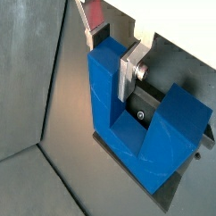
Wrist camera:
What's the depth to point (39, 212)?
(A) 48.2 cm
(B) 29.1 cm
B
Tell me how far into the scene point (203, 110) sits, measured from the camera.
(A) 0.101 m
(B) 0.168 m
A
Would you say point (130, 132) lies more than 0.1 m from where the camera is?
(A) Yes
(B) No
A
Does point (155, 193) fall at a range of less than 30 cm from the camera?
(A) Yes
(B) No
A
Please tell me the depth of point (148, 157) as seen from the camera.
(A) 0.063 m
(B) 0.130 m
B
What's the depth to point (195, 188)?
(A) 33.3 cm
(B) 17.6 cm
B
